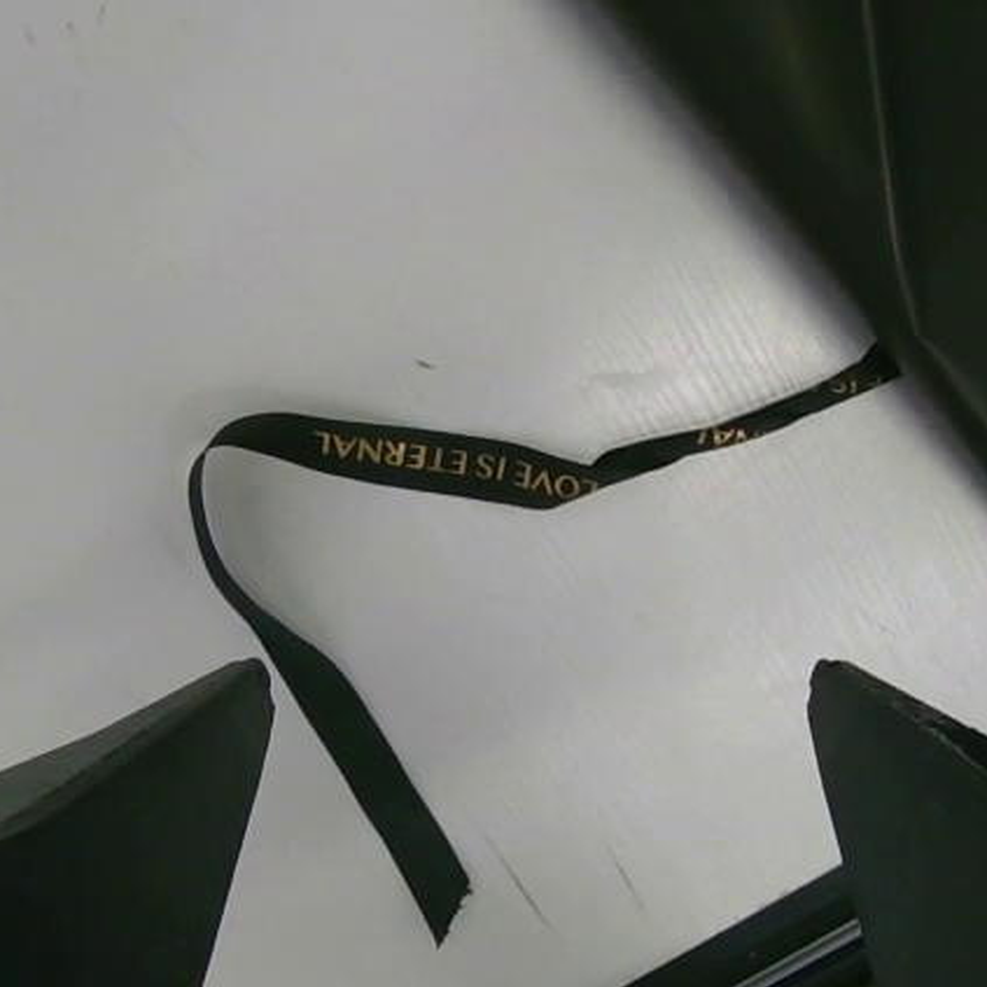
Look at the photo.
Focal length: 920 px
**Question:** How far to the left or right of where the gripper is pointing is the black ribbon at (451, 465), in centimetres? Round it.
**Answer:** left by 4 cm

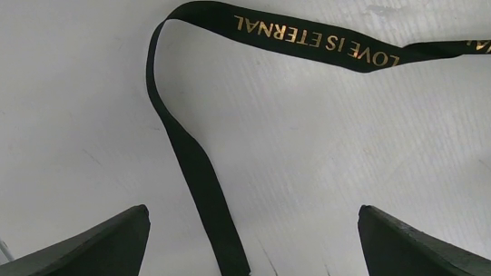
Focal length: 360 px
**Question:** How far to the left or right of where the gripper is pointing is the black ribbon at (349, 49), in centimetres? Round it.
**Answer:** right by 6 cm

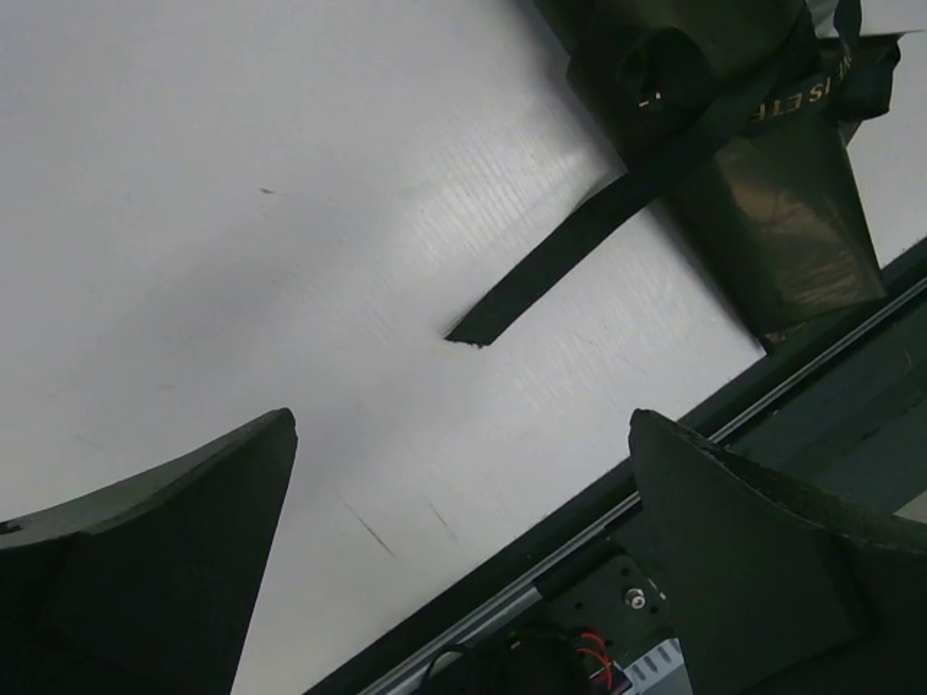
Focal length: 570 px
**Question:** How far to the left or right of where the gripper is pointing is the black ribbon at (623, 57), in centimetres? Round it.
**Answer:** right by 8 cm

